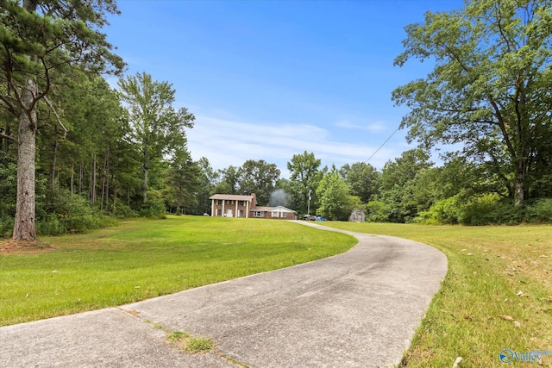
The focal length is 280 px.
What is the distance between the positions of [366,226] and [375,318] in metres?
22.2

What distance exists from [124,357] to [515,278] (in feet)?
20.3

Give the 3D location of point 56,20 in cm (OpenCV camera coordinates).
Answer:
(-604, -451, 769)

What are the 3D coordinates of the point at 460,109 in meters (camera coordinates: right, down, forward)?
(13.48, -5.49, 20.47)

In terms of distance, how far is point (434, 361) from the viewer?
2.24 metres

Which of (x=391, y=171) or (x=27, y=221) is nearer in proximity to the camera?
(x=27, y=221)

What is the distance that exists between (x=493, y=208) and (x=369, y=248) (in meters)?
16.7

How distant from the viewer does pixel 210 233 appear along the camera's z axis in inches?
618

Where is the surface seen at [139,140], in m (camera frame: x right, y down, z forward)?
(-14.94, -4.71, 30.56)

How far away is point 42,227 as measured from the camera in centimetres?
1331

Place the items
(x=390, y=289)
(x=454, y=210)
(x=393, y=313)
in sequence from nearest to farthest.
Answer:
(x=393, y=313), (x=390, y=289), (x=454, y=210)

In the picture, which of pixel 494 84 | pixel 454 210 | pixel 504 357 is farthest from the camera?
pixel 454 210

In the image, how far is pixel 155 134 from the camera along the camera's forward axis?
3127 cm

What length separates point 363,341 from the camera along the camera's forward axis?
256 centimetres

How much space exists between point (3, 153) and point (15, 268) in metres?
10.9

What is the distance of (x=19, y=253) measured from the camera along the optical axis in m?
8.58

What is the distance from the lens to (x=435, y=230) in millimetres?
17531

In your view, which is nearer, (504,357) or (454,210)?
(504,357)

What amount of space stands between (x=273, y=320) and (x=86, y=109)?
68.2 ft

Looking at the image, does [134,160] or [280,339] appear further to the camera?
[134,160]

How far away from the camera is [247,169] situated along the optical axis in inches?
3041

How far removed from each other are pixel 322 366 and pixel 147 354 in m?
1.43

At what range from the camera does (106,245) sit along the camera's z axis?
35.2ft
